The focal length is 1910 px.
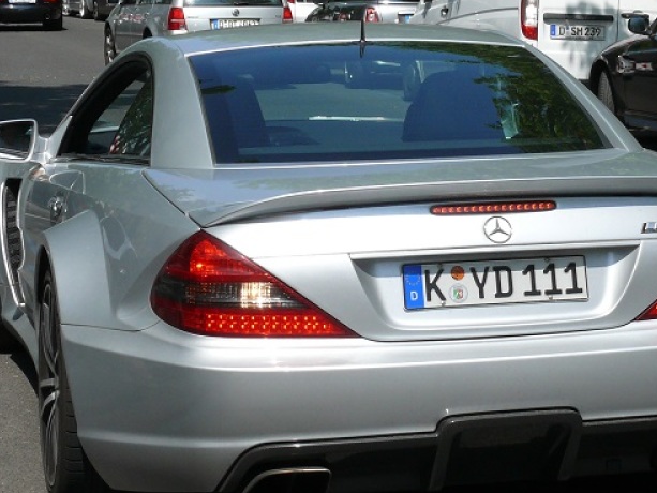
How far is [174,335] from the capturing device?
475cm

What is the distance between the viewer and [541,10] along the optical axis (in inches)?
741

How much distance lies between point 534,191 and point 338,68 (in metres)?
1.06

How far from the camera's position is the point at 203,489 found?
480cm

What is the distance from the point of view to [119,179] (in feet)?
17.7

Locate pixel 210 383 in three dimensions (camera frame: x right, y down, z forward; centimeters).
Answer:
(-29, 33, 465)

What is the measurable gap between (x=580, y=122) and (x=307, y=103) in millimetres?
813

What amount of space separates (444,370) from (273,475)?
496 millimetres

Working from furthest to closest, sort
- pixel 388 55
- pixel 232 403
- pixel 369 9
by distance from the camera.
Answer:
pixel 369 9 > pixel 388 55 > pixel 232 403

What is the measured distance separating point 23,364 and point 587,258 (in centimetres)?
338

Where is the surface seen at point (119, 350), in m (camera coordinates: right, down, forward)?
(-0.53, 0.27, 4.91)

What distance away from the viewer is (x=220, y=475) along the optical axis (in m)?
4.74

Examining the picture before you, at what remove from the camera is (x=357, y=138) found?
5.35 meters

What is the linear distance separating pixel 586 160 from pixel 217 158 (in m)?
1.00

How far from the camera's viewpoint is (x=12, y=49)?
114ft

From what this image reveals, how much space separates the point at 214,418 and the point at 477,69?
5.39ft

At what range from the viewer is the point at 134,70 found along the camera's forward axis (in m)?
6.13

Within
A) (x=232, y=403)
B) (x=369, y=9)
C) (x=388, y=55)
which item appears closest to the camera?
(x=232, y=403)

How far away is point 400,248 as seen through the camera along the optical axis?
15.4ft

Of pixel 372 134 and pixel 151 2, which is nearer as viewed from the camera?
pixel 372 134

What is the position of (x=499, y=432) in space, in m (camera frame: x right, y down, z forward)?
(0.42, 0.46, 4.73)

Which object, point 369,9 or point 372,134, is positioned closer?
point 372,134
